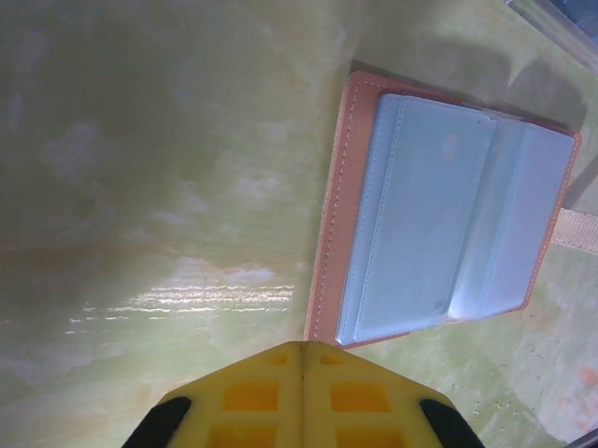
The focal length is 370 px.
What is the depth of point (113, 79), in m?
0.089
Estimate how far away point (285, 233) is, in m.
0.128
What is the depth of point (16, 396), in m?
0.099
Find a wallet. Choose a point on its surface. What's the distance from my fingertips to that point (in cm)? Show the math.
Where the fingertips would meet: at (303, 338), depth ≈ 9.5 cm
Wallet: at (445, 190), depth ≈ 14.7 cm
Forward = object depth - fingertip depth = 14.7 - 9.5 = 5.2 cm
Right of the fingertips ≈ 5.8 cm
Down from the fingertips ≈ -4.3 cm
Total distance = √(forward² + right² + down²) = √(5.2² + 5.8² + (-4.3)²) = 8.9 cm
